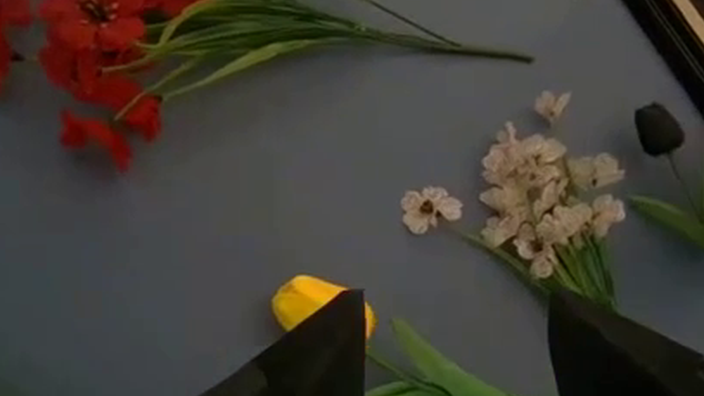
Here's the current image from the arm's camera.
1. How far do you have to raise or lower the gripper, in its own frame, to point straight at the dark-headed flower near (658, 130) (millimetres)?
Move the gripper 33 mm down.
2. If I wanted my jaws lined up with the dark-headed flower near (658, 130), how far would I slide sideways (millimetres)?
Something like 194 mm to the right.
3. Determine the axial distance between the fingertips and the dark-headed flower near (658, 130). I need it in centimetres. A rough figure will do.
36 cm in the pointing direction.
